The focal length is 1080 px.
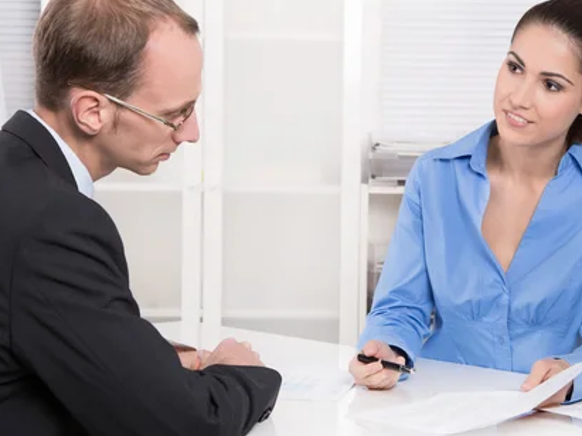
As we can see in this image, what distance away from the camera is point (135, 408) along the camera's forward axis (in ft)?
4.34

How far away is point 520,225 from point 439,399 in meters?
0.68

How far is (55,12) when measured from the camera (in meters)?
1.52

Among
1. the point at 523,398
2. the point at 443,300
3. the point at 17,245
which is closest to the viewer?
the point at 17,245

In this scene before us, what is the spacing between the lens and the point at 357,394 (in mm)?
1770

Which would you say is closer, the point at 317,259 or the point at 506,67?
the point at 506,67

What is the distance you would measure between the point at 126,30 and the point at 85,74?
0.28 ft

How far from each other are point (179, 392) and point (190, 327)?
38.7 inches

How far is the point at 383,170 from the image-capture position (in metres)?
3.47

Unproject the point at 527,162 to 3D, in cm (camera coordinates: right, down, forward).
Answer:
(51, -12, 233)

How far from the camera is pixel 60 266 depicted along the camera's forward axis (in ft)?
4.31

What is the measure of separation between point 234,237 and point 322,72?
60 cm

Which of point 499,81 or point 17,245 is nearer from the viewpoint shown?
point 17,245

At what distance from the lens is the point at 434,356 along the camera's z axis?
2292 mm

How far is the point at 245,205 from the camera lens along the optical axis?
349 centimetres

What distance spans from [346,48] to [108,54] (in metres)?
1.96

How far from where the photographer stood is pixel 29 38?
144 inches

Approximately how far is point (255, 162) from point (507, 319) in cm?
146

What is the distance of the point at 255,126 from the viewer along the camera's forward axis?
137 inches

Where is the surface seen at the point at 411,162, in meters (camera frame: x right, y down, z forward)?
(0.38, -0.18, 3.44)

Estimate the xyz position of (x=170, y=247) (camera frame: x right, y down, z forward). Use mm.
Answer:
(-391, 94, 3507)

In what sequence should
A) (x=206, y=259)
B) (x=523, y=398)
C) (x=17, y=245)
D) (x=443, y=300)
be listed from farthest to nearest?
1. (x=206, y=259)
2. (x=443, y=300)
3. (x=523, y=398)
4. (x=17, y=245)

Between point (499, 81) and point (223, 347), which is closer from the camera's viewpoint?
point (223, 347)
